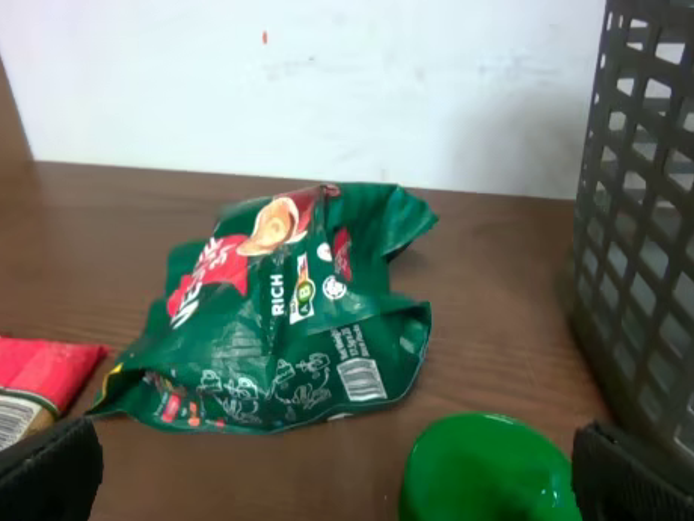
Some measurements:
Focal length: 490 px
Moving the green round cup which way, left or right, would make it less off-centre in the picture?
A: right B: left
B: left
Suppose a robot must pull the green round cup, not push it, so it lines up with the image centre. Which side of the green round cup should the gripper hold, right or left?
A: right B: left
B: left
